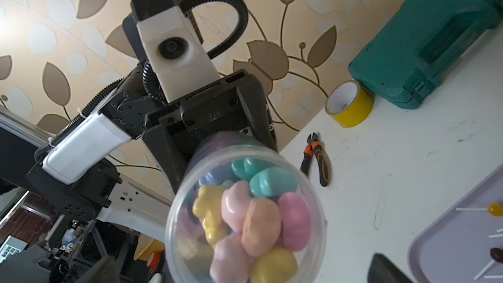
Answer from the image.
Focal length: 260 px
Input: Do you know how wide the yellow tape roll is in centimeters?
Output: 9.6 centimetres.
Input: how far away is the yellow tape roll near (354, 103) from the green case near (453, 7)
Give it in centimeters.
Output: 21.4 centimetres.
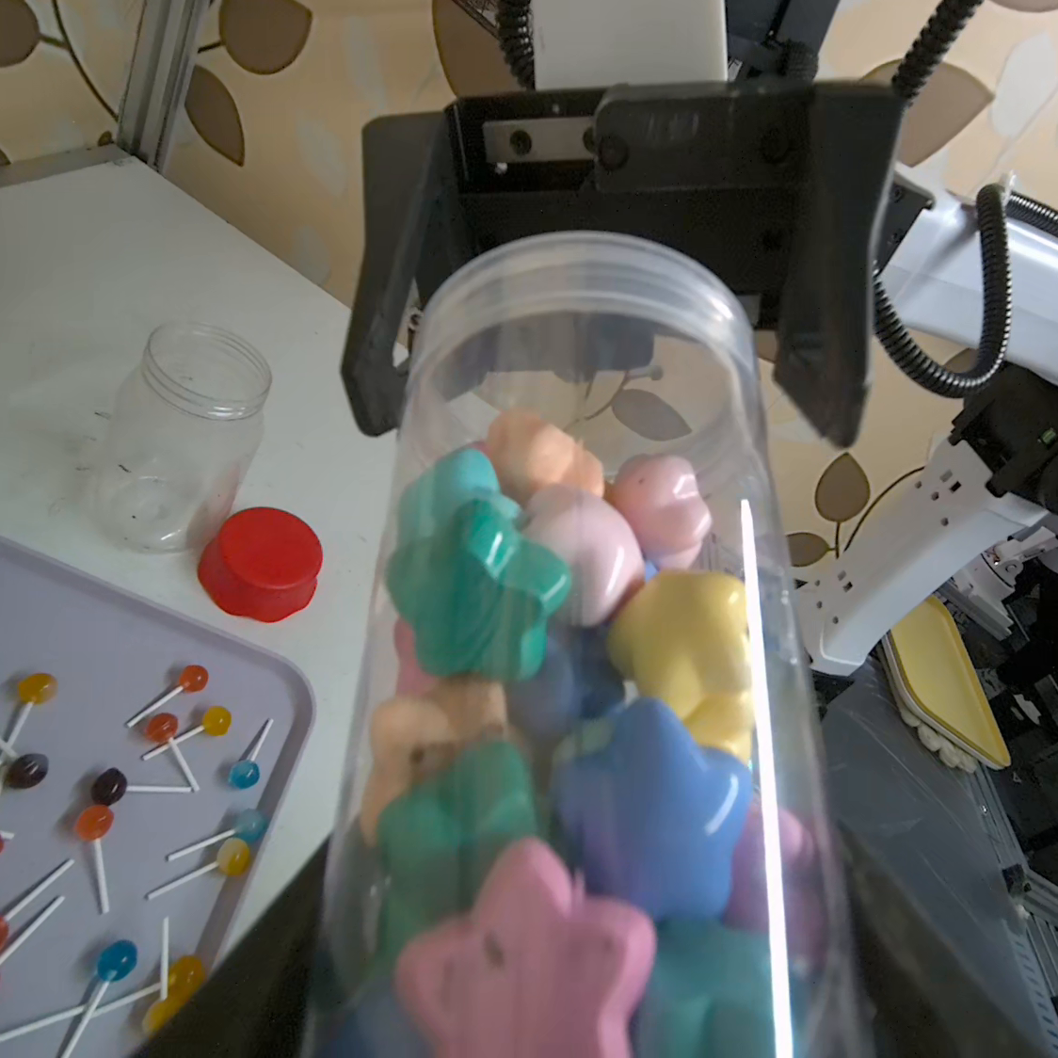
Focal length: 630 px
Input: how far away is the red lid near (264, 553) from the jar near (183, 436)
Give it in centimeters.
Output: 9.4 centimetres.
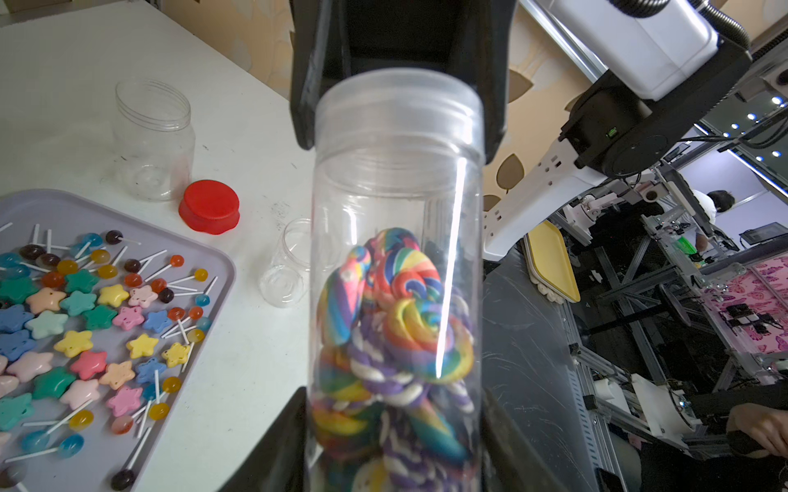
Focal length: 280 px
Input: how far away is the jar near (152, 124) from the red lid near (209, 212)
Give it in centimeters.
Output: 11.3 centimetres.
